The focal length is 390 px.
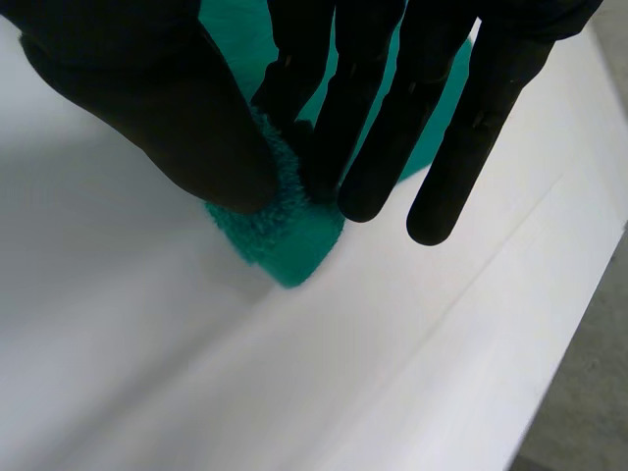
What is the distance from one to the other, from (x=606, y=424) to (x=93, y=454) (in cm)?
108.5

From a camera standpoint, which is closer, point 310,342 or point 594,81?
point 310,342

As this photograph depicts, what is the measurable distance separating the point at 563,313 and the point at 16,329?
41.4 cm

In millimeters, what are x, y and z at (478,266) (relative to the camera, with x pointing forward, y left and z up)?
(301, -131, -27)

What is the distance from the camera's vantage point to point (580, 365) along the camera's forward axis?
0.832 m

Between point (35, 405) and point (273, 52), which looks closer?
point (35, 405)

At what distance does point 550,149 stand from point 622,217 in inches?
7.40

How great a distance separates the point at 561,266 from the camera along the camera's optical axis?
1.229 ft

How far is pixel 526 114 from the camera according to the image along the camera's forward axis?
386 mm

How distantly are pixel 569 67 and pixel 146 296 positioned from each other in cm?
55.1

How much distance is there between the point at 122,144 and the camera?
173mm

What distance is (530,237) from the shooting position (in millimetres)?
350

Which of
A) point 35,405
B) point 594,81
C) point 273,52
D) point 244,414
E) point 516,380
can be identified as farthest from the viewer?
point 594,81

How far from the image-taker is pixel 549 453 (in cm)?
103.2

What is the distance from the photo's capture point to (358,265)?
0.236m

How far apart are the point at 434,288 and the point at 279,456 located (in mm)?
147

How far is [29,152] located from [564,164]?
473mm

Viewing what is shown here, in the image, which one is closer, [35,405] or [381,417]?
[35,405]

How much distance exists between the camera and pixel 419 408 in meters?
0.244

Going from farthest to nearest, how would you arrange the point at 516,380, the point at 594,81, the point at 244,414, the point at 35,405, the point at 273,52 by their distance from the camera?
the point at 594,81
the point at 516,380
the point at 273,52
the point at 244,414
the point at 35,405

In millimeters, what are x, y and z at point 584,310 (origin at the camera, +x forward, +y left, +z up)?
(386, -276, -79)

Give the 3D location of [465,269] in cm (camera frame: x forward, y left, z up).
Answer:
(29.1, -11.7, -2.8)

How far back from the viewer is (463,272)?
0.950ft
